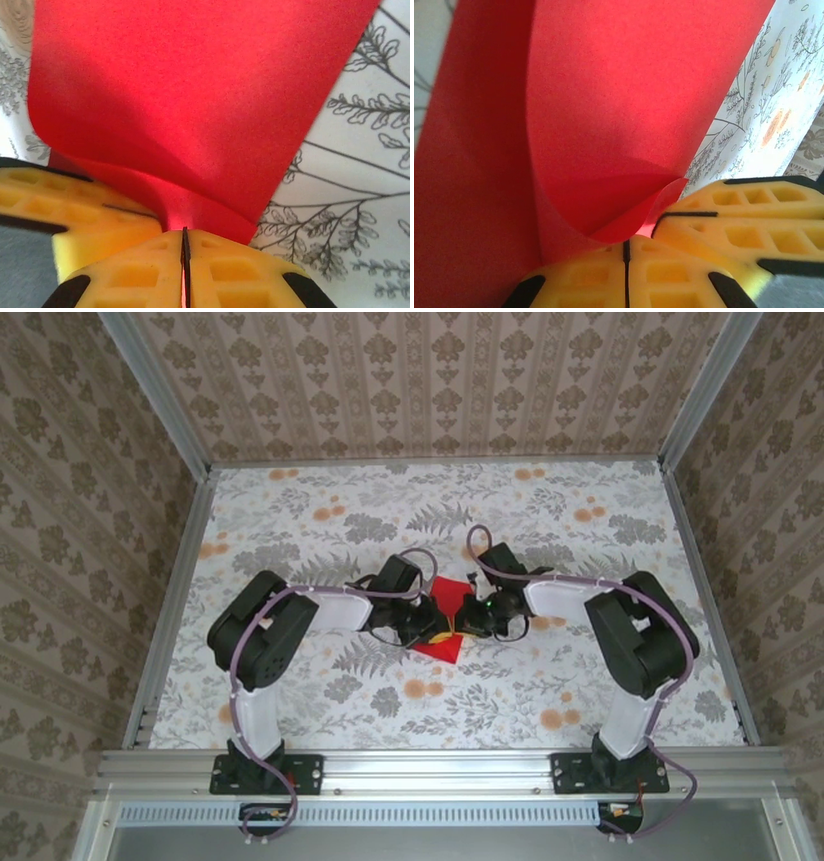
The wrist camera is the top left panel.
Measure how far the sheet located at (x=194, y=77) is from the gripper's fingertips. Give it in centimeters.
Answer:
5.4 cm
